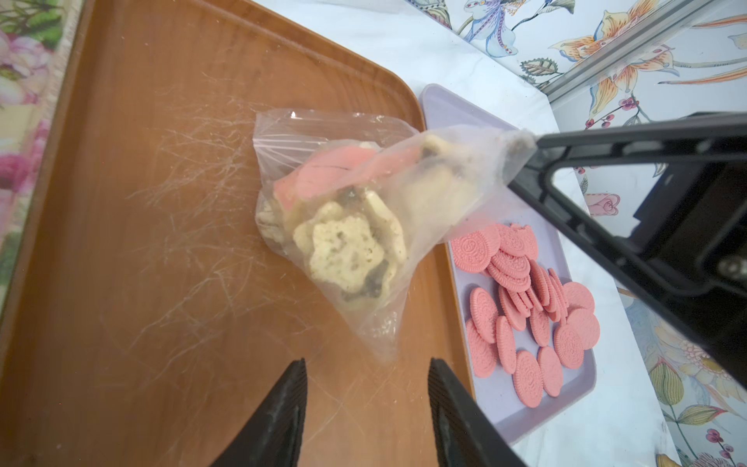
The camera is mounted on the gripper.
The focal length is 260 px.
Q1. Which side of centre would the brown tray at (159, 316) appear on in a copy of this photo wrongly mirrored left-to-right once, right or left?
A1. Right

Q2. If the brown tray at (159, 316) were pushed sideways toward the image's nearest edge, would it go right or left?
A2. Left

